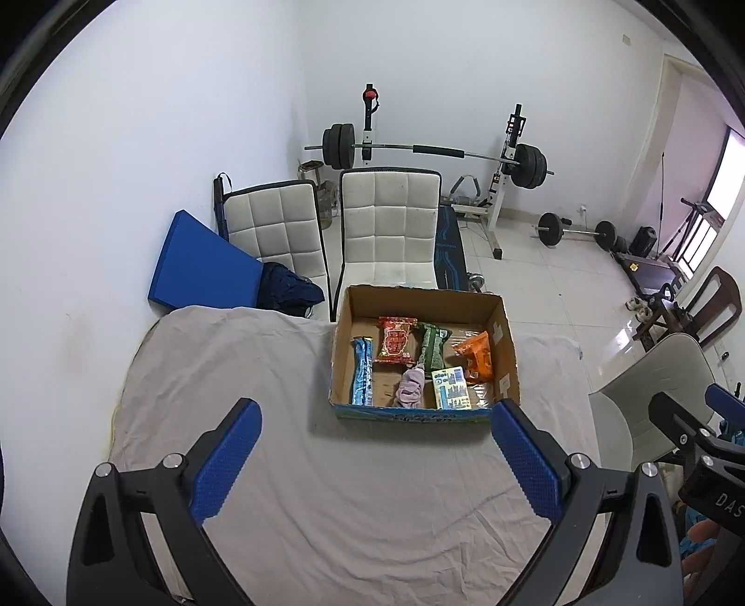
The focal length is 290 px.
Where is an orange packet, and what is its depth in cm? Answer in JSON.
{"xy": [477, 357], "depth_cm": 55.5}
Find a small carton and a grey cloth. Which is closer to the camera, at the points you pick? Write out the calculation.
Small carton: pixel (450, 389), depth: about 51.8 cm
Grey cloth: pixel (326, 490), depth: about 44.6 cm
Depths: 44.6 < 51.8
Answer: grey cloth
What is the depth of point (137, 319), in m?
0.59
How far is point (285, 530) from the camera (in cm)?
39.1
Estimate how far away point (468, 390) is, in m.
0.57
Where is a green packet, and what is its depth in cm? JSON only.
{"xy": [432, 347], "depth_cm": 58.4}
